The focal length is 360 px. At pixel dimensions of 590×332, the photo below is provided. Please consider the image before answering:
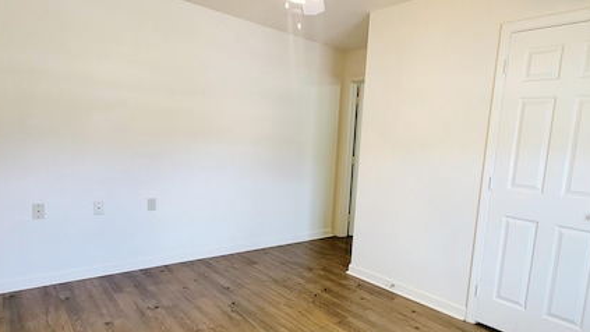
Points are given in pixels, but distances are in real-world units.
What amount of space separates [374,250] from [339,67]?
99.6 inches

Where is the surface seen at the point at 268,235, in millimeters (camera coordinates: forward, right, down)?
(4336, -286, 850)

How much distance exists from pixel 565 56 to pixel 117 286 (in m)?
3.71

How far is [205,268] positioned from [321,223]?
1.78 metres

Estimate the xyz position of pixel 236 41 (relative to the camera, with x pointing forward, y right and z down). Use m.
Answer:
(3.92, -0.56, -1.27)

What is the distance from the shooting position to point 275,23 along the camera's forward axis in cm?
395

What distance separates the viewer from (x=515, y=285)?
225cm

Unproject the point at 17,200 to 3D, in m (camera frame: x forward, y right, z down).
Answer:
(2.98, -2.06, 0.28)

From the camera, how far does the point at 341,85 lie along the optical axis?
478 centimetres

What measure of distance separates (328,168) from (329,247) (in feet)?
3.53

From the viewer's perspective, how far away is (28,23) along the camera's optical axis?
2.98m

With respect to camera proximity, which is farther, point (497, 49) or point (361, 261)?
point (361, 261)

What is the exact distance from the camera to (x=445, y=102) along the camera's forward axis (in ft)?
8.89

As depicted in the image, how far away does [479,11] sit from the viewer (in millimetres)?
2507

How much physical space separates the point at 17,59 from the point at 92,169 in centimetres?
92

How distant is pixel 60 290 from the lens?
3.01 meters

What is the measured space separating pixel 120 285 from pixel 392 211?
241 centimetres

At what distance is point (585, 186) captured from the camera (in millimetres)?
1956

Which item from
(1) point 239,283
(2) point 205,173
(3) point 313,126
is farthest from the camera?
(3) point 313,126

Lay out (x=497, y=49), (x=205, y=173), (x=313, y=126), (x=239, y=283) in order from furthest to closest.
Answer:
(x=313, y=126) → (x=205, y=173) → (x=239, y=283) → (x=497, y=49)

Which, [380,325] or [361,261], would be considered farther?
[361,261]

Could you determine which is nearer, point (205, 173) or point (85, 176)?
point (85, 176)

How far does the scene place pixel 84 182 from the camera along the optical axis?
322cm
